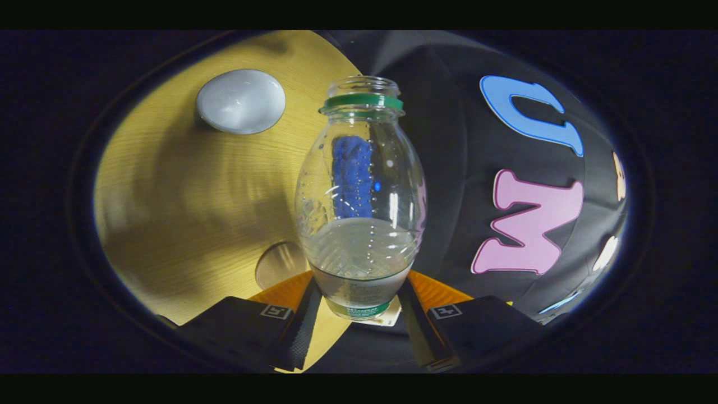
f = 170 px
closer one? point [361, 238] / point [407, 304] point [361, 238]
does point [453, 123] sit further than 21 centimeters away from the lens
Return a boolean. true
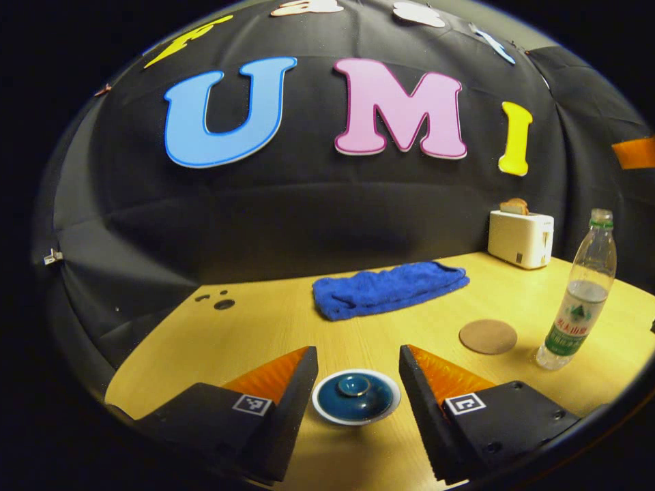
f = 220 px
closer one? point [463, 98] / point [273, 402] point [273, 402]
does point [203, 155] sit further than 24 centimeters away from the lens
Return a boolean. true
